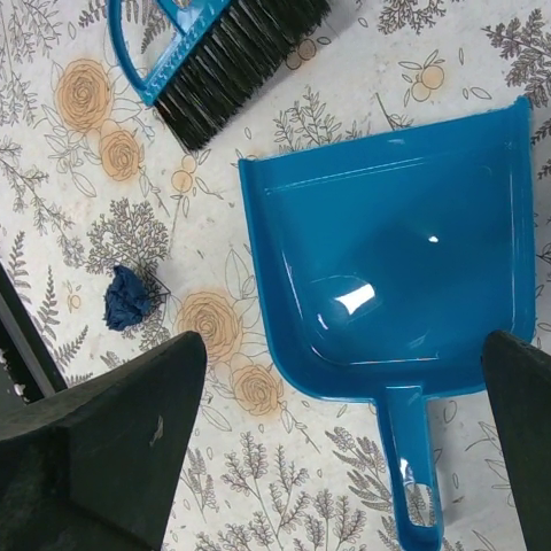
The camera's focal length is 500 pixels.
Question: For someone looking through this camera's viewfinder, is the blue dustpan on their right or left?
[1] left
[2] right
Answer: [2]

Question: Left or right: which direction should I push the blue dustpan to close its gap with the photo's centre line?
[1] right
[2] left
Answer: [2]

